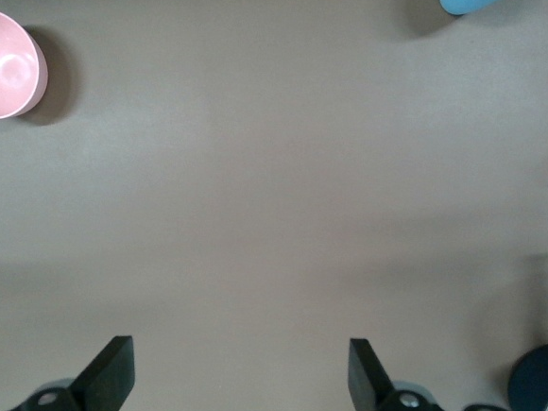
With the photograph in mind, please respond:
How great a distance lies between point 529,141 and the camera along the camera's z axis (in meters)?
0.529

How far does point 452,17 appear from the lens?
50.6cm

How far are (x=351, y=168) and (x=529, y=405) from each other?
1.407 feet

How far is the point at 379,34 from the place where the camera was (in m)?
0.509

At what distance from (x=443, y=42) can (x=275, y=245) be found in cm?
37.0

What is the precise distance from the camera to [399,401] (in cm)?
10.3

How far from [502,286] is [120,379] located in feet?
1.947

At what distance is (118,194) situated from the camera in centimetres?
54.2

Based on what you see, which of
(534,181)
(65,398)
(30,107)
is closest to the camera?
(65,398)

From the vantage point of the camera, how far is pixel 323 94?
521mm

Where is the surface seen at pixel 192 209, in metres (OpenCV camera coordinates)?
(-0.122, 0.006, 0.545)

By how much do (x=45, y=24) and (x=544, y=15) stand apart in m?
0.687

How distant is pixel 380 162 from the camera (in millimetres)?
534

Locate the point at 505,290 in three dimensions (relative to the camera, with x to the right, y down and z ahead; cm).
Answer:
(35.6, 13.1, 56.1)

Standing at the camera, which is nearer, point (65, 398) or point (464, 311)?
point (65, 398)

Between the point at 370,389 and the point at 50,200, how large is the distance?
569 mm

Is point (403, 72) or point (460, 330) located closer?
point (403, 72)

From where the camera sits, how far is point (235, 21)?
0.508 m

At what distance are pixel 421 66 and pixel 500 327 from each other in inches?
16.43

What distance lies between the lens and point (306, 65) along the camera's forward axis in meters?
0.515

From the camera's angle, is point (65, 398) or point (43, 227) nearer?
point (65, 398)

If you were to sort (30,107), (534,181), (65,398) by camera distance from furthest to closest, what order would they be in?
1. (534,181)
2. (30,107)
3. (65,398)

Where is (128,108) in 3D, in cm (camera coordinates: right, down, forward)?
(-20.9, -14.0, 52.4)
